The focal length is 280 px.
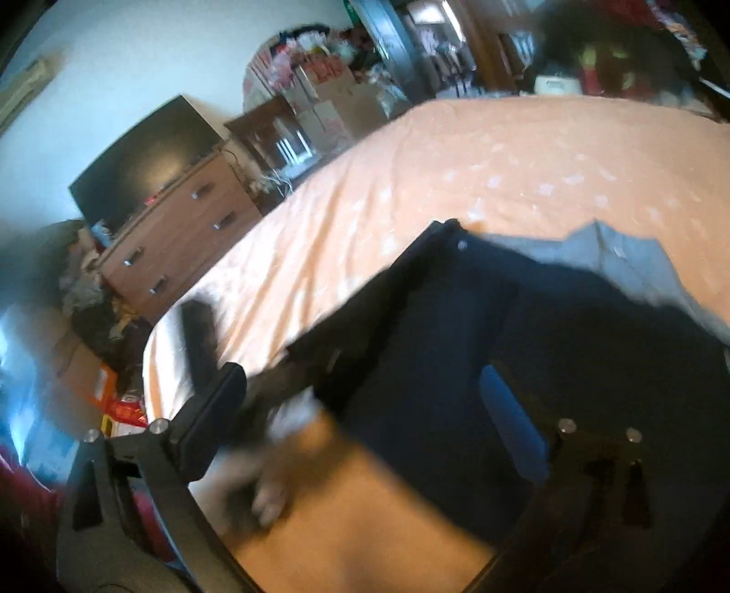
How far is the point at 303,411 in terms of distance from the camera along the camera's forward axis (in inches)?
9.39

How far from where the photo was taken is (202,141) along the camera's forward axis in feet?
3.639

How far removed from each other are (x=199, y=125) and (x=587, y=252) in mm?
1616

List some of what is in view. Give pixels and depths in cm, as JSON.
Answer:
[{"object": "dresser", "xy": [183, 237], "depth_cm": 100.9}]

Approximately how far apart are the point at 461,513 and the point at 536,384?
11.8 cm

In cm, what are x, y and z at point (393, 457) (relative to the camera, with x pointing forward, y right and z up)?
(19.7, 2.8, -13.9)

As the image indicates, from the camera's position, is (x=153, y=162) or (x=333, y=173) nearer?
(x=333, y=173)

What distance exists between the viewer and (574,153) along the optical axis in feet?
1.203

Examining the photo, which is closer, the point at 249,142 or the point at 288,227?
the point at 288,227

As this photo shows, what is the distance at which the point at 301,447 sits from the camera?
22.8cm

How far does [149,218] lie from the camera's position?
2.951 feet

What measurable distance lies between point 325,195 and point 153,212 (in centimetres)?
83.7

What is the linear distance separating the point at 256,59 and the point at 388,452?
1.937 m

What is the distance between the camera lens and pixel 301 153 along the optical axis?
1.449 m

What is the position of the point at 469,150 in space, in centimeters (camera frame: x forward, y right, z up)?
(52.0, 23.7, 29.5)

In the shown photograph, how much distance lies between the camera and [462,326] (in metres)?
0.254

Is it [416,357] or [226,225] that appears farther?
[226,225]

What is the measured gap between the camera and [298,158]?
4.674 ft
